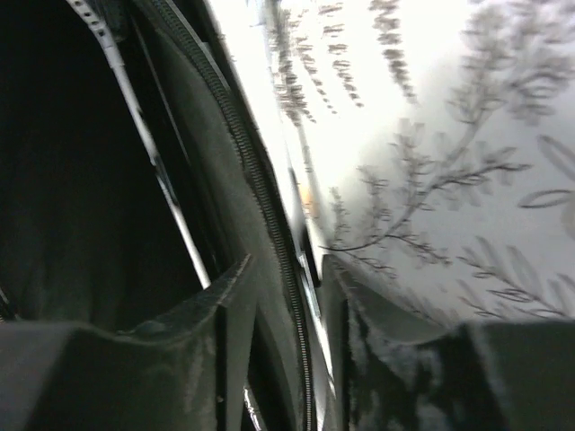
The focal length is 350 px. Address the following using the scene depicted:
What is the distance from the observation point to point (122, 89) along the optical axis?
25.1 centimetres

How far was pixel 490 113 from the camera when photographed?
5.8cm

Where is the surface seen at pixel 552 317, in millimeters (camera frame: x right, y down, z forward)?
(48, 18, 63)

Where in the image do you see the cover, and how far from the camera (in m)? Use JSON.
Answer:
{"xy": [81, 180], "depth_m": 0.236}

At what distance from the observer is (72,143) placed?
0.772ft

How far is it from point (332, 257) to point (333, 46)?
3.24 inches

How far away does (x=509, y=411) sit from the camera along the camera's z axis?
2.9cm

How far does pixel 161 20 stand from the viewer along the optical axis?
0.149m

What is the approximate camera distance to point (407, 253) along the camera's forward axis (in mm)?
97

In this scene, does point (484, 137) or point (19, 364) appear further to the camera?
point (484, 137)

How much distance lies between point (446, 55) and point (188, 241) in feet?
0.784

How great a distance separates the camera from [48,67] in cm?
22.9

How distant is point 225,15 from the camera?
0.456 feet

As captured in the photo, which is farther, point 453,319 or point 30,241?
point 30,241

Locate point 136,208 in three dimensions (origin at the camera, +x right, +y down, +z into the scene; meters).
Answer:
(-0.113, -0.008, 0.255)

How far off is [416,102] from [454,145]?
1.2 cm

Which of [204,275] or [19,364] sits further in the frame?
[204,275]

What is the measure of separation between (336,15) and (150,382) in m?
0.084
